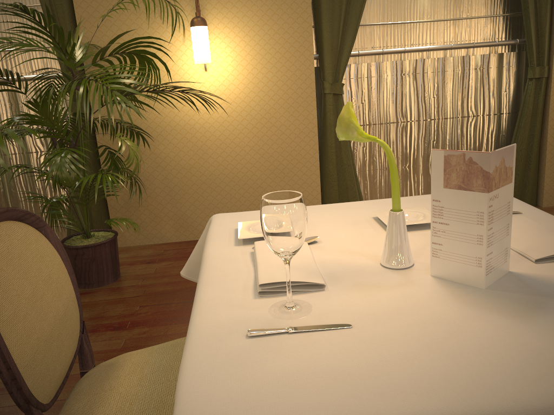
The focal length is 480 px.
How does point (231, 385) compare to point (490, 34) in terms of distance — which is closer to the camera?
point (231, 385)

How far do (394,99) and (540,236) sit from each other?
286 centimetres

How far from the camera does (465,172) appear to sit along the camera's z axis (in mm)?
924

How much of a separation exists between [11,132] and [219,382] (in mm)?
2104

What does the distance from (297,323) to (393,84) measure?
329 cm

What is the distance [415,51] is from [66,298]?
131 inches

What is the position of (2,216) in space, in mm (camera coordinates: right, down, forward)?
(-621, 21, 1086)

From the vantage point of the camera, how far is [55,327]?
113 cm

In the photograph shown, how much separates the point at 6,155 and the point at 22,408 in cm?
325

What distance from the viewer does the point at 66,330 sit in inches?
46.9

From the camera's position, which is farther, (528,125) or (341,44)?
(528,125)

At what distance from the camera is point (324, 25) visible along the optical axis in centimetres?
350

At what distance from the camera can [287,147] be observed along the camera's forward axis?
3.68 metres

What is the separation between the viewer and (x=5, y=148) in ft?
7.25

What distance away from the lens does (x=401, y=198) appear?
167cm

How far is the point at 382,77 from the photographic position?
3.77m

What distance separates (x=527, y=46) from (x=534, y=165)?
0.93 meters

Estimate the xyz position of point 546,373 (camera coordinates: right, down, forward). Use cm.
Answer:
(38, 24, 68)

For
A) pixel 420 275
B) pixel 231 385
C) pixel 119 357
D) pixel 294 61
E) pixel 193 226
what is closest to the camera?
pixel 231 385

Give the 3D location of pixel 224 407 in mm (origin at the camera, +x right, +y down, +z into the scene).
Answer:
(-72, 276, 663)

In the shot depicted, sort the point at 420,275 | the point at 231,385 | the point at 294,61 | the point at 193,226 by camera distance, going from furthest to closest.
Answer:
1. the point at 193,226
2. the point at 294,61
3. the point at 420,275
4. the point at 231,385

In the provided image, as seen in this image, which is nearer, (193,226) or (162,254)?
(162,254)

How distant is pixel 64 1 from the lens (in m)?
3.31
